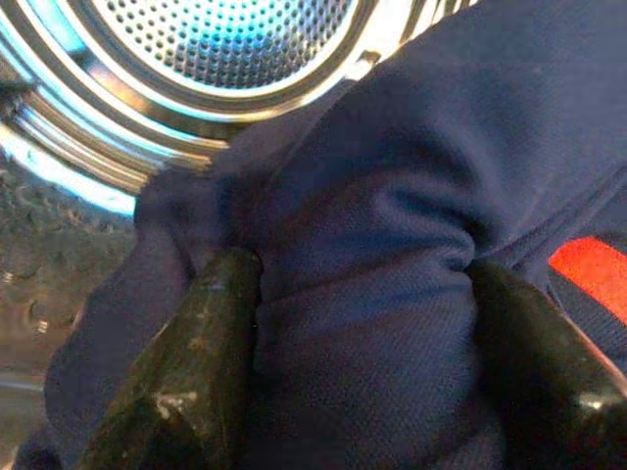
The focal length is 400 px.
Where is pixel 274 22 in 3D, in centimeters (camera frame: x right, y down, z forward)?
(-5.2, -26.7, 49.9)

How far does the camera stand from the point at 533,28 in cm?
7.7

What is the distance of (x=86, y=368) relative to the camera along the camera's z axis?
95 millimetres

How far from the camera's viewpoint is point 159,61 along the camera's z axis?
0.47m

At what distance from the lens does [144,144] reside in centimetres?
46.1

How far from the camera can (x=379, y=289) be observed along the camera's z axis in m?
0.07

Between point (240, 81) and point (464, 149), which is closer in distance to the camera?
point (464, 149)

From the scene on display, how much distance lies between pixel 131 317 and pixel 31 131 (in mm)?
383

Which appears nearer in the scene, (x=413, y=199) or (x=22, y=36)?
(x=413, y=199)

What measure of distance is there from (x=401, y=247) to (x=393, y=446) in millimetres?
34

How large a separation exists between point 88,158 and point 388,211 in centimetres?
42.9

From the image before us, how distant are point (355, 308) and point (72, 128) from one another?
44.5 cm

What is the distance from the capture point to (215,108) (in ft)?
1.68

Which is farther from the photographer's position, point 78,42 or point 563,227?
point 78,42

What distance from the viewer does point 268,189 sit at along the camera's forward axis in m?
0.09

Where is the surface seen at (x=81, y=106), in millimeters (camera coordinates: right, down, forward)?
(-250, -137, 425)

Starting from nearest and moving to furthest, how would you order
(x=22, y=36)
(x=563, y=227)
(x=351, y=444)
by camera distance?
1. (x=351, y=444)
2. (x=563, y=227)
3. (x=22, y=36)

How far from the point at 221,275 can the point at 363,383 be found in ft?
0.11

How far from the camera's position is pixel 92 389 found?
0.09 m

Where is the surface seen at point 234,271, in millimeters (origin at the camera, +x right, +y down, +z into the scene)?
(-16, 7, 80)

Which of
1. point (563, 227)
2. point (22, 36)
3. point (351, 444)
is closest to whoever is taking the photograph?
point (351, 444)

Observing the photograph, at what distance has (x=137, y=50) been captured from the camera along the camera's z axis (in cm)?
45.9

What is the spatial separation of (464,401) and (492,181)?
1.60 inches
